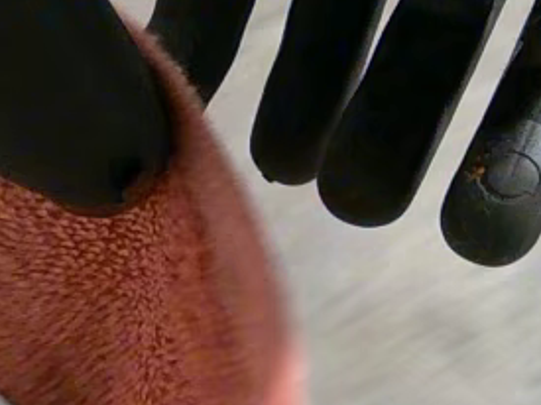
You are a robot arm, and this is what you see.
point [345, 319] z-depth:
44 cm
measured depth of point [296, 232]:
45 cm
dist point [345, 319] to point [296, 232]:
6 cm
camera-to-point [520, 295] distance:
43 cm
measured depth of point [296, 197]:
45 cm
